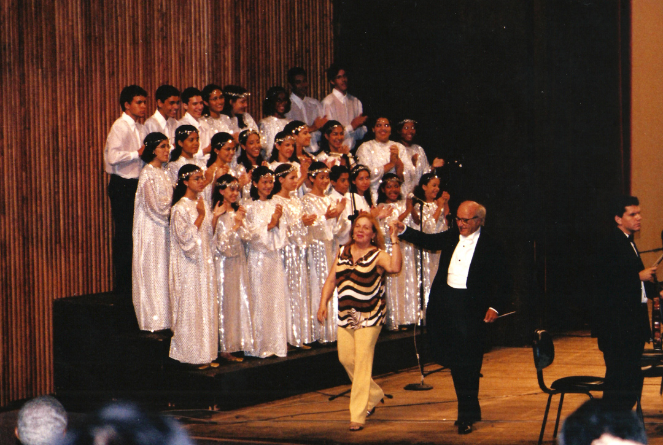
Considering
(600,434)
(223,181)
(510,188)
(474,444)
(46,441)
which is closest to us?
(600,434)

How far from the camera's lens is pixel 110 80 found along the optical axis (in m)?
16.5

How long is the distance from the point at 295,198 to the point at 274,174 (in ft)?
1.10

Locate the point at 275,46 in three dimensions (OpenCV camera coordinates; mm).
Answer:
(-646, -2027, 20031)

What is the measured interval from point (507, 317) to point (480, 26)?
315cm

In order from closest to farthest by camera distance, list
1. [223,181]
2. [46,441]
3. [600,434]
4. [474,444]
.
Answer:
[600,434] < [46,441] < [474,444] < [223,181]

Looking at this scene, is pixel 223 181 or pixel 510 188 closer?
pixel 223 181

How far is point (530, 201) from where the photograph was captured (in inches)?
729

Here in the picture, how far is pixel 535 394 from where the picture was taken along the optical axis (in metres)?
13.7

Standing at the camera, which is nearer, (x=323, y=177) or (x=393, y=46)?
(x=323, y=177)

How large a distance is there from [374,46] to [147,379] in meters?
7.94

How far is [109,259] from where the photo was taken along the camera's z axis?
1645 centimetres

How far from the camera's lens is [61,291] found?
51.0 feet

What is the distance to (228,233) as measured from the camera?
46.5 feet

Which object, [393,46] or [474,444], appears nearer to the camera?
[474,444]

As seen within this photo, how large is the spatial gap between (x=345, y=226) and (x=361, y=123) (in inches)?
123

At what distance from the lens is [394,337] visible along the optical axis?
1637cm

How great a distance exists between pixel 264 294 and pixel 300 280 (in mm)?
815

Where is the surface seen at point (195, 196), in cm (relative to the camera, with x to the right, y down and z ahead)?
(-109, -21, 1398)

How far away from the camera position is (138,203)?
1436 cm

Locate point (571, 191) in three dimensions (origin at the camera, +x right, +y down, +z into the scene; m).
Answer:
(2.76, -0.35, 19.97)

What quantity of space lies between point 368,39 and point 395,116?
112cm

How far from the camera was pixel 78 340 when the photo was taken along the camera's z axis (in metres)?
14.6
